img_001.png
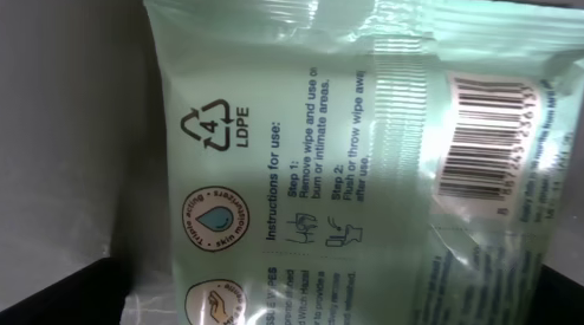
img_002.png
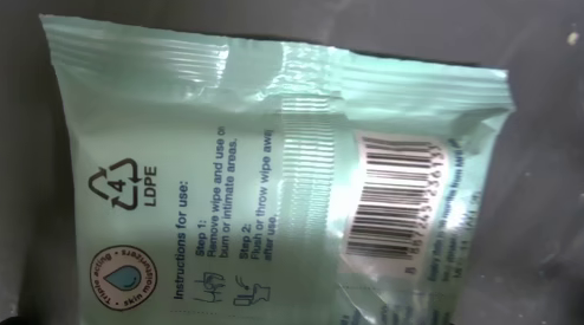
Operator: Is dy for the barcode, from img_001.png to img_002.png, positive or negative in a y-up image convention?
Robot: negative
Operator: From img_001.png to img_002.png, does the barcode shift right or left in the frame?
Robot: left
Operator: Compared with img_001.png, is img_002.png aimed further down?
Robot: no
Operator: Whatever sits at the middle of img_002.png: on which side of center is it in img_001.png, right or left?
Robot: right
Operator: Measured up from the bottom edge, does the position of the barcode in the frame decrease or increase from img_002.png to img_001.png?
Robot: increase
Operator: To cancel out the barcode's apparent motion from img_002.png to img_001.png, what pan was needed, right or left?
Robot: right
